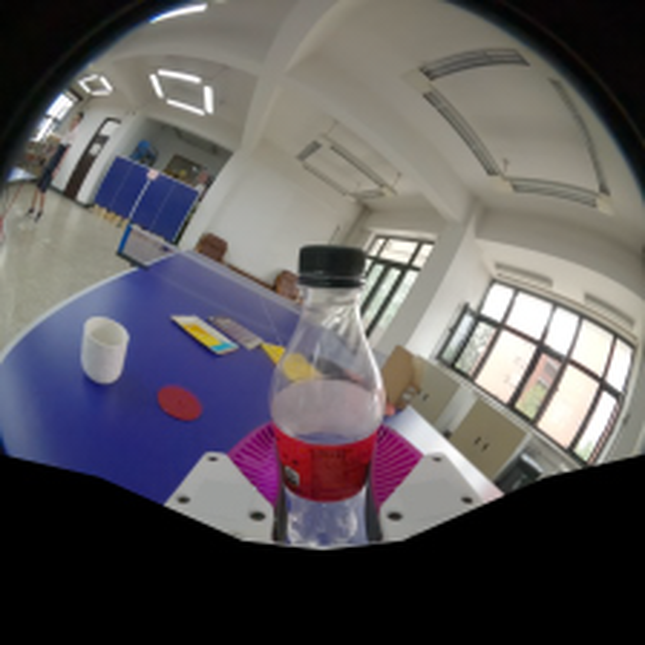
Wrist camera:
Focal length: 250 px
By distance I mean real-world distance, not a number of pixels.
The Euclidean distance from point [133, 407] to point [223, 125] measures 7.1 metres.
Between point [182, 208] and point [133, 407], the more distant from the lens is point [182, 208].
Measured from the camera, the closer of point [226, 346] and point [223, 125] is point [226, 346].
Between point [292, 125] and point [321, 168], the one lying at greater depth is point [321, 168].
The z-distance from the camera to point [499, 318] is 3.7 metres.
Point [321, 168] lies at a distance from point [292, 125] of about 1.7 metres.
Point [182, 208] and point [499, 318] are 7.2 metres apart.
